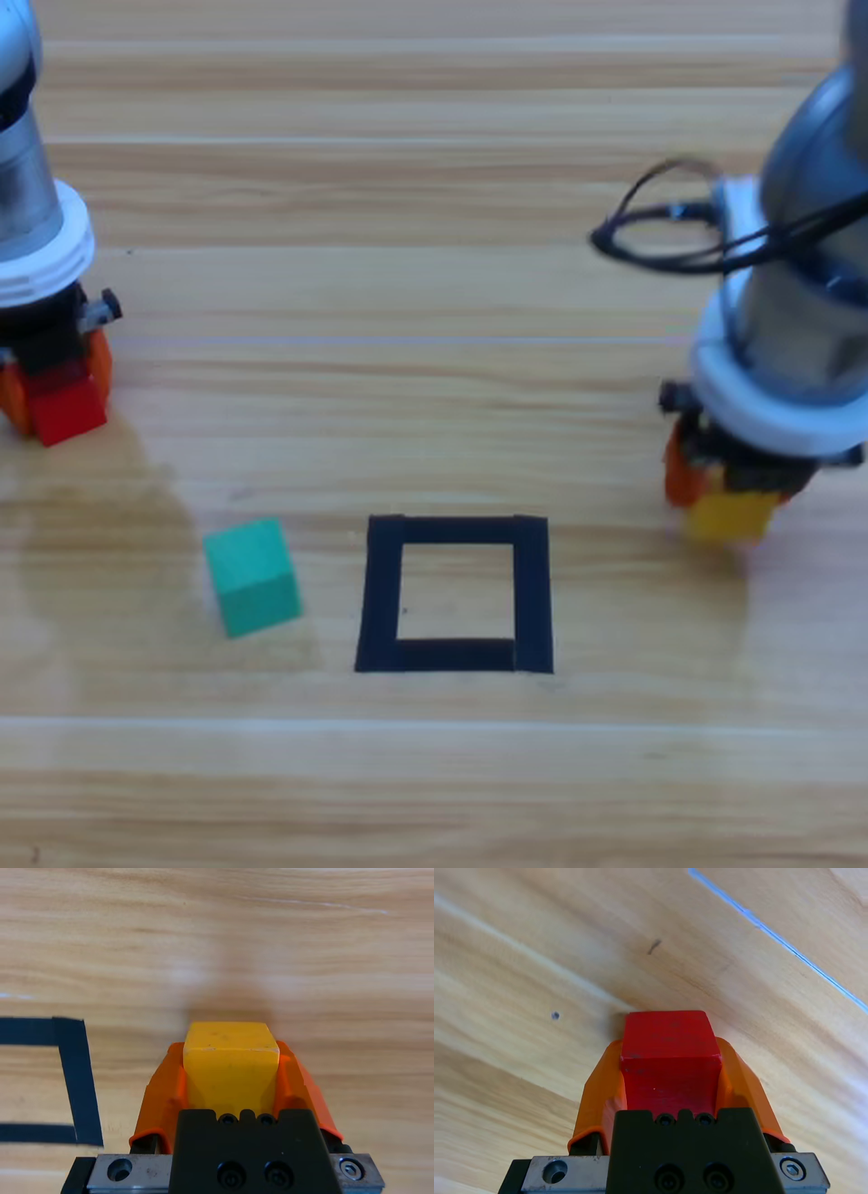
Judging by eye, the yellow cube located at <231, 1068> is 11.9 cm from the camera.
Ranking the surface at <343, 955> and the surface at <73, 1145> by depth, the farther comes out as the surface at <73, 1145>.
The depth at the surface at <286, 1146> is 7.1 cm.
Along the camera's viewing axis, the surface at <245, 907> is 13.7 cm out.
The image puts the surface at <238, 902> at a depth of 13.6 cm.
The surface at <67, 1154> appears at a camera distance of 20.4 cm.
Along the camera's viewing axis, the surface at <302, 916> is 13.7 cm out.
